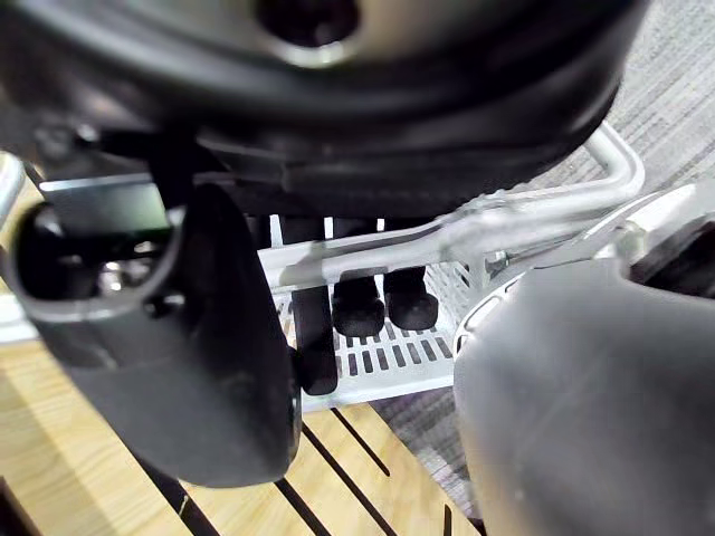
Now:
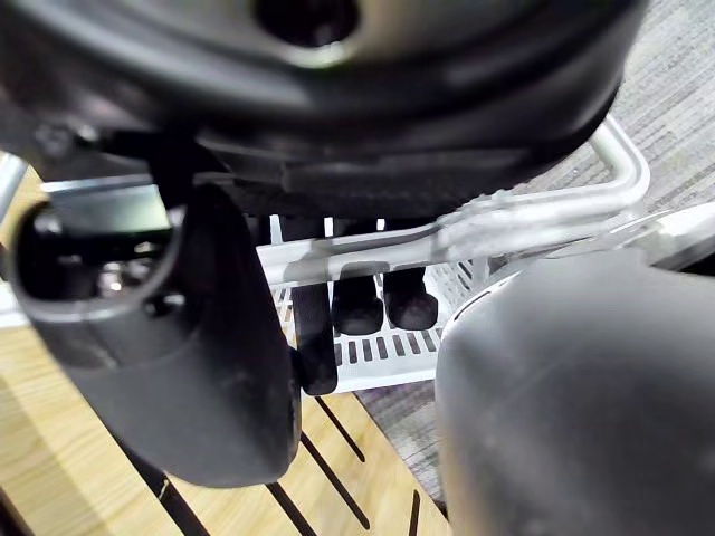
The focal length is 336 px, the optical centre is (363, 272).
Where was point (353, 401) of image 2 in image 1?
[372, 415]
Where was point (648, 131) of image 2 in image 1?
[639, 120]
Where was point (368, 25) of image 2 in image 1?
moved
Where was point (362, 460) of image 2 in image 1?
[387, 474]
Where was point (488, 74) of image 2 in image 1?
on the gripper
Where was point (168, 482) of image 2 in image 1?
[187, 498]
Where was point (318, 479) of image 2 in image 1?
[342, 495]
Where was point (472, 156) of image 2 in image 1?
on the gripper
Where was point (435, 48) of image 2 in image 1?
on the gripper
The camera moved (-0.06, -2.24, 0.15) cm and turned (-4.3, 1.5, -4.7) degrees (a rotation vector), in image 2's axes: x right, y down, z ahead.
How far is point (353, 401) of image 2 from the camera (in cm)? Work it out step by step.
In image 1: (372, 415)
Lens distortion: small
Without the rotation = (372, 415) rotated by (4.3, -1.5, 4.7) degrees = (353, 386)
Parallax in y = 386 - 401 = -15 px
Pixels from centre = 386 - 272 = 114 px
Depth = (focal length · move down - pixels from centre · move ahead) / parallax = (336 · (-2.24) - 114 · 0.15) / (-15) = (-752.64 - 17.1) / (-15) = -769.74 / (-15) = 51.3 cm
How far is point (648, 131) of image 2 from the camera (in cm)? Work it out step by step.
In image 1: (639, 120)
Lens distortion: small
Without the rotation = (639, 120) rotated by (4.3, -1.5, 4.7) degrees = (646, 116)
Parallax in y = 116 - 131 = -15 px
Pixels from centre = 116 - 272 = -156 px
Depth = (focal length · move down - pixels from centre · move ahead) / parallax = (336 · (-2.24) - (-156) · 0.15) / (-15) = (-752.64 - (-23.4)) / (-15) = -729.24 / (-15) = 48.6 cm
